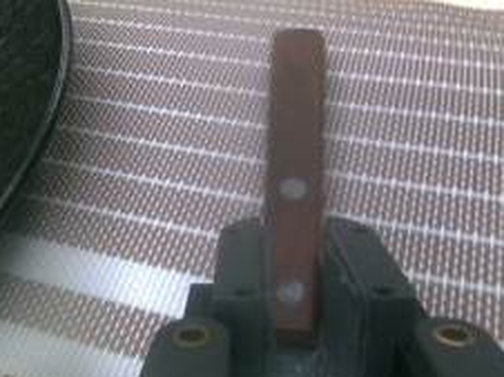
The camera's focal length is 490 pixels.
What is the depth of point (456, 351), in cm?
6.4
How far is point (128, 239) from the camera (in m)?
0.123
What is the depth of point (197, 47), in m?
0.161
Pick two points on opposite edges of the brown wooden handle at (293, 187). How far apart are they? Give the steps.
True size ≈ 1.1 cm
Endpoints: (266, 187), (322, 188)
Size in the image = √((322 − 266)² + (188 − 187)²) = 56 px
